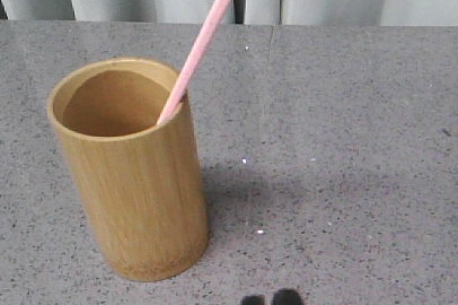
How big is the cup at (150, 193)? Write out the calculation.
Physical size ≈ 14.6 cm
Endpoints: (100, 62), (181, 271)
Size in the image = √((181 - 100)² + (271 - 62)²) = 224 px
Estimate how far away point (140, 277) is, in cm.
37.8
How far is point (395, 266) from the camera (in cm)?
39.1
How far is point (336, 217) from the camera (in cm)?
42.4
